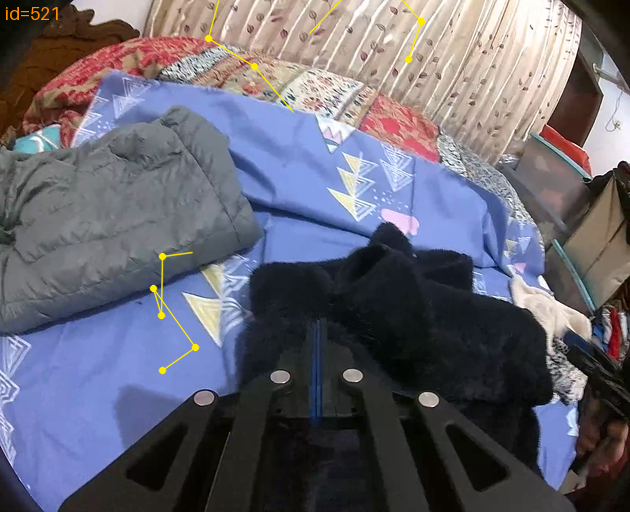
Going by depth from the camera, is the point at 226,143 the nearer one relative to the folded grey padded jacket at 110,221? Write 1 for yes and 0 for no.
0
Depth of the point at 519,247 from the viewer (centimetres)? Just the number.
55.8
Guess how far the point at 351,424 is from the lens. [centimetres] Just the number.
6.6
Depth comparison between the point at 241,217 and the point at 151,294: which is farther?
point at 241,217
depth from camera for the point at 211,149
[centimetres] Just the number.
27.5
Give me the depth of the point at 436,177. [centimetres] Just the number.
45.9
